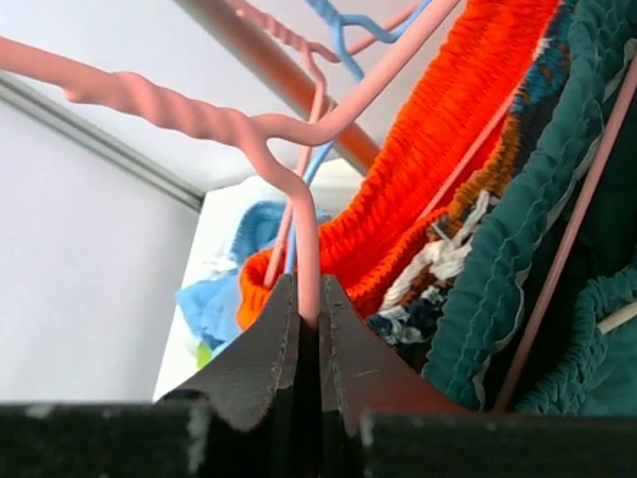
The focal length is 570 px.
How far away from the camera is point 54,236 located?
2.690 ft

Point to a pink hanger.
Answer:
(189, 106)

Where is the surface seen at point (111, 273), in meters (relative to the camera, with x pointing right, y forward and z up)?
(-0.323, 0.884, -0.050)

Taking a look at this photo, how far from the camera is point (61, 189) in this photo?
83.7 cm

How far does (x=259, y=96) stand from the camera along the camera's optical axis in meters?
0.649

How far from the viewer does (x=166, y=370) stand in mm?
912

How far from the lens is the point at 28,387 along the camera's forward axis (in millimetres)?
762

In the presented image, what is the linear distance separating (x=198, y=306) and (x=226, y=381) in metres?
0.609

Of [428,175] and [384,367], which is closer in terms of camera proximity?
[384,367]

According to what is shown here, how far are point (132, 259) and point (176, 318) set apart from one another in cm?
12.6

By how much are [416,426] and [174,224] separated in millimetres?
981

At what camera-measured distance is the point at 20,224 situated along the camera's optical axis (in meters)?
0.785

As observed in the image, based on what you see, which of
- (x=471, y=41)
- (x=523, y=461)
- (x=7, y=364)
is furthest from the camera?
(x=7, y=364)

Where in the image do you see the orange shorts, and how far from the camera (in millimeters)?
(449, 137), 295 millimeters

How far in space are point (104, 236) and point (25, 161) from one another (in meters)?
0.157

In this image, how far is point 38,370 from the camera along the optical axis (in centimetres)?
77.6

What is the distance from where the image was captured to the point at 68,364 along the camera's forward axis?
0.811 meters

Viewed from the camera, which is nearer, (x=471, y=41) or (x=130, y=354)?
(x=471, y=41)

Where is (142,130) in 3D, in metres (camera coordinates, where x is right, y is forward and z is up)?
(-0.252, 0.815, 0.161)
